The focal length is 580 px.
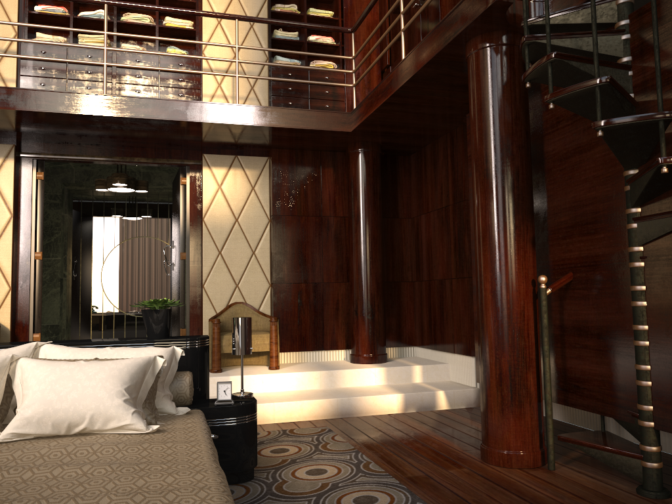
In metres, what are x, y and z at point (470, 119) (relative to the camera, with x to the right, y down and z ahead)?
(0.72, -0.71, 3.12)

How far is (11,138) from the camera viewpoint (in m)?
4.78

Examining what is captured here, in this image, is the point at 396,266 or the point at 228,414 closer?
the point at 228,414

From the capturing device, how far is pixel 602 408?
2.71 metres

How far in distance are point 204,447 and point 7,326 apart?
11.6 ft

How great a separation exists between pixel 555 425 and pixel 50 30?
5.28 meters

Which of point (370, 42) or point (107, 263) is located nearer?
point (370, 42)

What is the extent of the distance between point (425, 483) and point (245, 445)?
2.75ft

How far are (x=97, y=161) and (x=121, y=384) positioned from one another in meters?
3.46

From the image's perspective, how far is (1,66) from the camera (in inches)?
188

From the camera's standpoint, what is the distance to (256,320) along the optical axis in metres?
4.99

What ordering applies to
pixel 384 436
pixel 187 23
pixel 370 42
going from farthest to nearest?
pixel 370 42 → pixel 187 23 → pixel 384 436

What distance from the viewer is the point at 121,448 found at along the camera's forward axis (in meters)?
1.82

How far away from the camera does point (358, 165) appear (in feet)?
16.7

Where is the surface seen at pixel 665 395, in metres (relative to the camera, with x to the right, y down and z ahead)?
(1.34, 0.58, 2.36)

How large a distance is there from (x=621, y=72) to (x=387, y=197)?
311 cm

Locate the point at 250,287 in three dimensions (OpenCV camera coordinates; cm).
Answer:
(-76, 31, 519)

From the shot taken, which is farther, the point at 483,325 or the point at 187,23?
the point at 187,23

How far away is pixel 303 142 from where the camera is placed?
5067 mm

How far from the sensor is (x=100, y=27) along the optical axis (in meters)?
5.29

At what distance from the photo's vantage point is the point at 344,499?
7.99 feet

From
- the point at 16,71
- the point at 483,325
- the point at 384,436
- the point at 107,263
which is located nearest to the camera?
the point at 483,325

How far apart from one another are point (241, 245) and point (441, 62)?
8.36 ft
